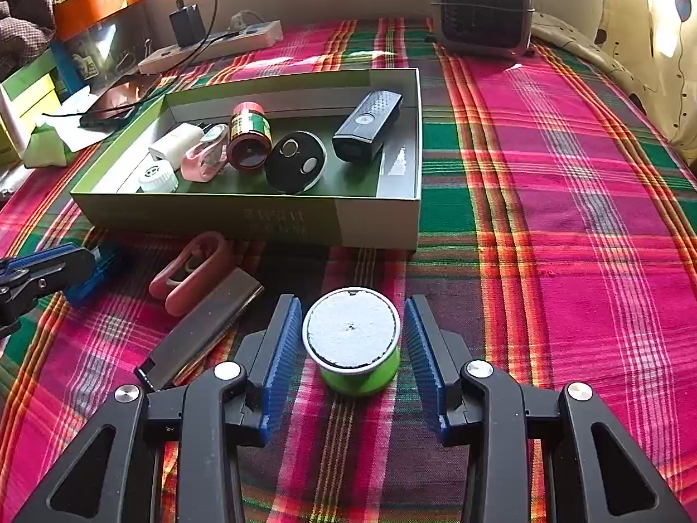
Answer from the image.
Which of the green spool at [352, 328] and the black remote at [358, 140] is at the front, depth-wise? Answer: Comparing how far the green spool at [352, 328] and the black remote at [358, 140] are from the camera, the nearer is the green spool.
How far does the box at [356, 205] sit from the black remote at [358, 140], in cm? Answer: The real-world distance between the black remote at [358, 140] and the box at [356, 205] is approximately 6.6 centimetres.
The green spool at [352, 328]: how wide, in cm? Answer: Side to side, the width of the green spool at [352, 328] is about 3.1 centimetres.
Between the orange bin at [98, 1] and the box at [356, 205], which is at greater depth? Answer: Ranking the orange bin at [98, 1] and the box at [356, 205] by depth, the farther comes out as the orange bin.
